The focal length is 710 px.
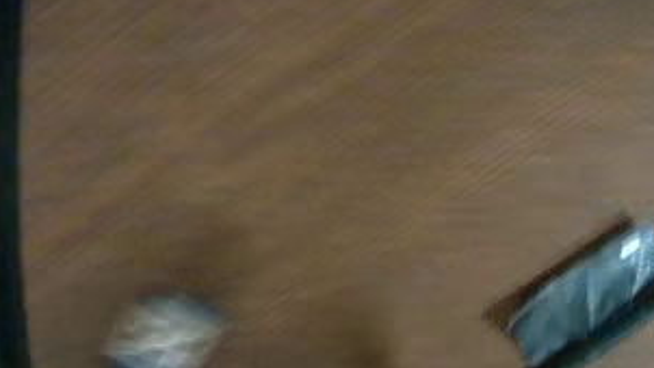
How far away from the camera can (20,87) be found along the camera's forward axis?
0.526ft

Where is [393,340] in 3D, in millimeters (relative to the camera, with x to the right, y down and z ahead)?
(14, 33, 144)

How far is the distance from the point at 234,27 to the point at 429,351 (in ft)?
0.258

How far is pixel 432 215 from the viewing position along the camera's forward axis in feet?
0.475

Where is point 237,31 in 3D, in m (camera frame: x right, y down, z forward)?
(-0.018, -0.031, 0.154)

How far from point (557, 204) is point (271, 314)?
0.064 meters

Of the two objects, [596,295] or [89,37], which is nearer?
[596,295]

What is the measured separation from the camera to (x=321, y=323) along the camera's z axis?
0.147 m

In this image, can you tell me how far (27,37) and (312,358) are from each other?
89mm

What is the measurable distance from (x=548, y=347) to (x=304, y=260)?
0.054m

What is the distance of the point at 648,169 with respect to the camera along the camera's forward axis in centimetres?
13.8

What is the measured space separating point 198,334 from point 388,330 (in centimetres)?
4.0

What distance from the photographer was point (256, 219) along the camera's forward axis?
0.494ft

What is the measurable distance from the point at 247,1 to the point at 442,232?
0.206ft

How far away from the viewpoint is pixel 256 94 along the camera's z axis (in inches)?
6.01

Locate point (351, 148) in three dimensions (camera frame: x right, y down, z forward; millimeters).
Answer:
(6, -7, 149)

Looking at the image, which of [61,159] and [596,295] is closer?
[596,295]

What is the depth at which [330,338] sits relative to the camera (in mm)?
146

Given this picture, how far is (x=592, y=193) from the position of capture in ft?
0.459

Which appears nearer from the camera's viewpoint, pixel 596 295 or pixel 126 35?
pixel 596 295

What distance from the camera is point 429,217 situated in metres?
0.145
